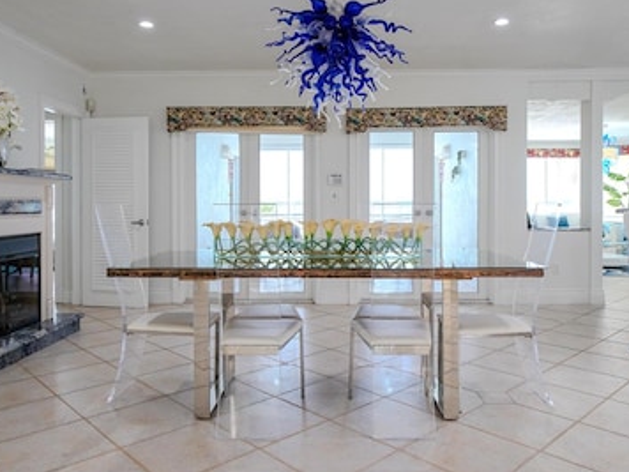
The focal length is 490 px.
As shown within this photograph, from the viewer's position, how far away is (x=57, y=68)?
4.43m

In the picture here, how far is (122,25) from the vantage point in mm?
3622

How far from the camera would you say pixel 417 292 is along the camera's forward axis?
351cm

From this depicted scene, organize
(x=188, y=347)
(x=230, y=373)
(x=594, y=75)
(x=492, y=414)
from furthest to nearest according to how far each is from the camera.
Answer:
(x=594, y=75), (x=188, y=347), (x=230, y=373), (x=492, y=414)

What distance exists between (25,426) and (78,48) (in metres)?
3.15

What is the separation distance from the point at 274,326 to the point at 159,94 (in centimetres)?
338

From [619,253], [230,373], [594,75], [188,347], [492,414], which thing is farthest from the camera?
[619,253]

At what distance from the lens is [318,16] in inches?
88.3

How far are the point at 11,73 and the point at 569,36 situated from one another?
14.5 ft

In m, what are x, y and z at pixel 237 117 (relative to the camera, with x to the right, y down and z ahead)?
(-0.77, -1.21, 4.90)

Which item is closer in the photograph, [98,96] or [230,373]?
[230,373]

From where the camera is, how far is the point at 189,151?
16.7ft

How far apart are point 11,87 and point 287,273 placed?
9.91 feet

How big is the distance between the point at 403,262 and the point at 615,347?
7.24 feet

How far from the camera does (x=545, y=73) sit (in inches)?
190

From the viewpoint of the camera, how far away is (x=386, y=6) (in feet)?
10.4

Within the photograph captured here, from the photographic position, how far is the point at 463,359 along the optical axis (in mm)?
3352

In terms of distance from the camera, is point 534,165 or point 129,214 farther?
point 534,165

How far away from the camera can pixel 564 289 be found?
505 centimetres

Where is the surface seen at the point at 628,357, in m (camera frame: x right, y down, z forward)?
(2.12, 0.81, 3.33)

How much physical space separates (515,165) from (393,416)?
11.0ft

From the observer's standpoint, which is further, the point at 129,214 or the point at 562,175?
the point at 562,175

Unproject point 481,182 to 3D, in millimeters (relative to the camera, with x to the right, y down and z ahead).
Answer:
(1739, -564, 5025)
